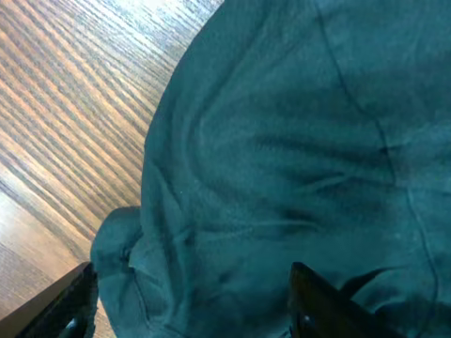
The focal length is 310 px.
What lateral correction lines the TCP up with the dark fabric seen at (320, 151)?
Right by 6.5 cm

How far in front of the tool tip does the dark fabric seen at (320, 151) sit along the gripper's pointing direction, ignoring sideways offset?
7.2 cm

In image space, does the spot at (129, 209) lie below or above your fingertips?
Above

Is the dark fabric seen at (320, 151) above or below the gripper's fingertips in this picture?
Above

